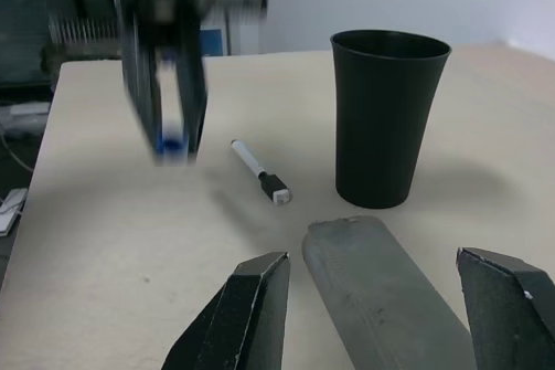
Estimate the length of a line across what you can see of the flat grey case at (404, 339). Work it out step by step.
Real size ≈ 5.3 cm
Edges: (353, 364), (456, 315)
Size in pixels = sqrt((456 - 353)^2 + (364 - 315)^2) = 114 px
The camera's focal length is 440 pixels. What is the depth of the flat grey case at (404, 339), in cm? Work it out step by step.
Distance = focal length * real size / size in pixels = 440 * 5.3 / 114 = 20.5 cm
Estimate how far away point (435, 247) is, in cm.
29.5
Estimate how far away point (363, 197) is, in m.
0.33
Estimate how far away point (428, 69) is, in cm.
27.3
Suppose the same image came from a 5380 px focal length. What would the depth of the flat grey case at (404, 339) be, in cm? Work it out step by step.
Distance = focal length * real size / size in pixels = 5380 * 5.3 / 114 = 250.1 cm
